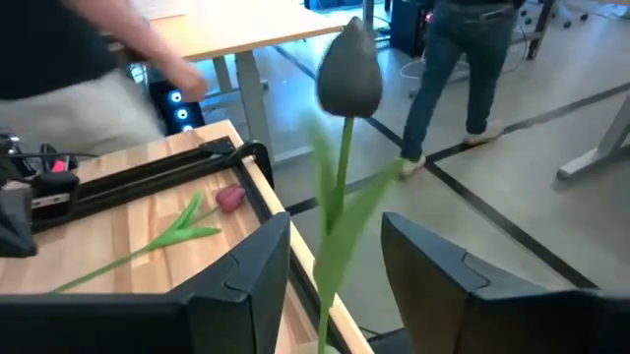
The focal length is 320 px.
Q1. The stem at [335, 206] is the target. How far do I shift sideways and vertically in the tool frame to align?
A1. right by 0.1 cm; down by 2.3 cm

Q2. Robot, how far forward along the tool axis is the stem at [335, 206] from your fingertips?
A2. 6.4 cm

